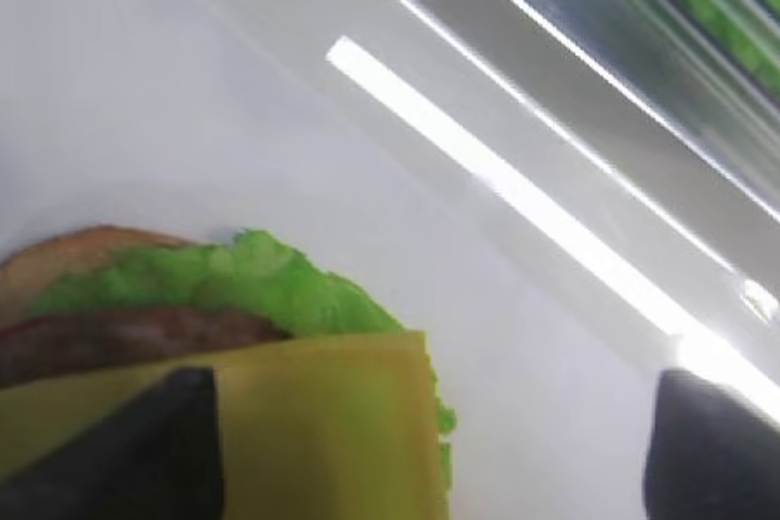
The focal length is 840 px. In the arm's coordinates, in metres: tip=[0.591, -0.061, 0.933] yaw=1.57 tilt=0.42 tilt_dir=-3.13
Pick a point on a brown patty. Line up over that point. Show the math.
Brown patty: pixel (66, 344)
Going straight down, the gripper lands at: (436, 388)
Gap right in the image: about -0.074 m
Gap up in the image: about 0.009 m
Image right, in the arm's axes = (cos(yaw), sin(yaw)) = (cos(1.57), sin(1.57)) = (0.001, 1.000)
Image up, in the arm's axes = (-sin(yaw), cos(yaw)) = (-1.000, 0.001)
Move = gap right * image right + gap up * image up = -0.074 * (0.001, 1.000) + 0.009 * (-1.000, 0.001) = (-0.009, -0.074) m
Target = tip + move = (0.591, -0.061) + (-0.009, -0.074) = (0.582, -0.135) m
Distance to move = sqrt((-0.009)^2 + (-0.074)^2) = 0.075 m
Lined up before the move (within 0.02 m)? 0.075 >= 0.02, so no
